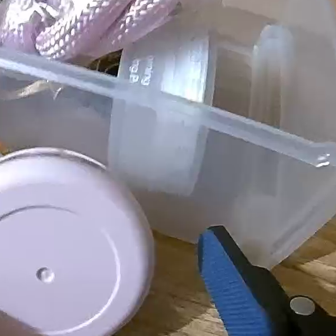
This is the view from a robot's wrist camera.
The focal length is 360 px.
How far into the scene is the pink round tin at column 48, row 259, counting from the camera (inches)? 3.3 inches.
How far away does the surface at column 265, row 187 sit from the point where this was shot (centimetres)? 10.1 centimetres.
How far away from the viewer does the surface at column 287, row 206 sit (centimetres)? 10.6 centimetres.
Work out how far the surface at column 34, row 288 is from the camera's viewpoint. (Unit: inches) 3.3 inches.
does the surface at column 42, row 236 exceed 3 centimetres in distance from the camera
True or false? True.
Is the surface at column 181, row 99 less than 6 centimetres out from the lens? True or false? False.
